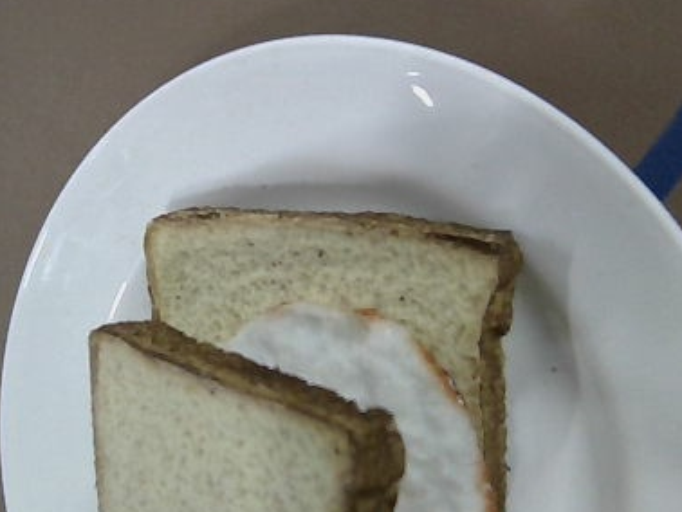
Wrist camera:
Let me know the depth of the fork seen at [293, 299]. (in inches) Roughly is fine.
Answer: fork not visible
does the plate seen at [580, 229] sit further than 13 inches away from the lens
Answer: no
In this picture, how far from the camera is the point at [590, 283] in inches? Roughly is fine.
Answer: approximately 7 inches
